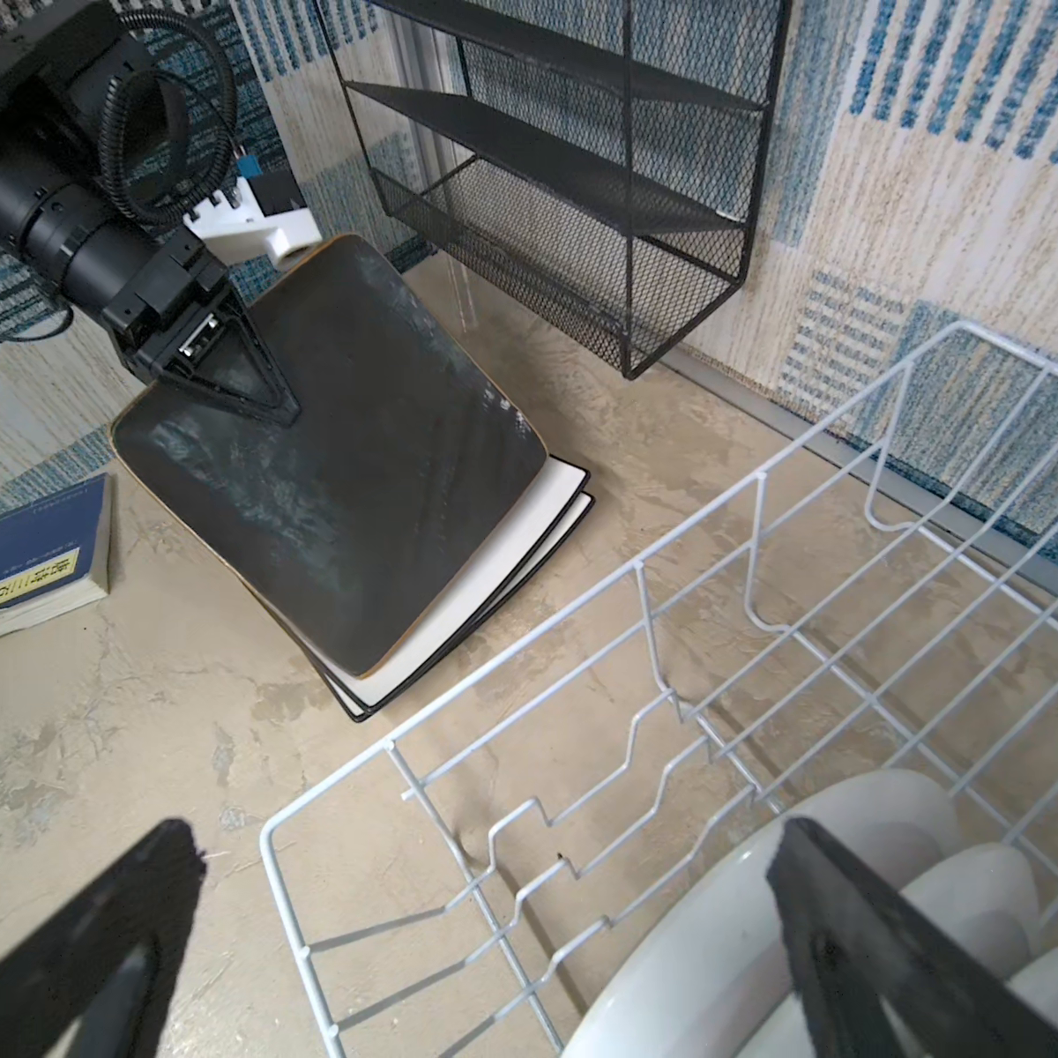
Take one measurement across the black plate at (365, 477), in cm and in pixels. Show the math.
True size ≈ 20.1 cm
Edges: (226, 562), (451, 337)
Size in the image = √((451 - 226)² + (562 - 337)²) = 318 px
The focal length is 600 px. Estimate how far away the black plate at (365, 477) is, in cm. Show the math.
Distance = focal length × true size / size in the image = 600 × 20.1 / 318 = 37.9 cm
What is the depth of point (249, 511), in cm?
36.0
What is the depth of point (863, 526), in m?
0.407
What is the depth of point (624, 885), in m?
0.316
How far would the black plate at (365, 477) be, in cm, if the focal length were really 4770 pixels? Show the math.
Distance = focal length × true size / size in the image = 4770 × 20.1 / 318 = 301.5 cm
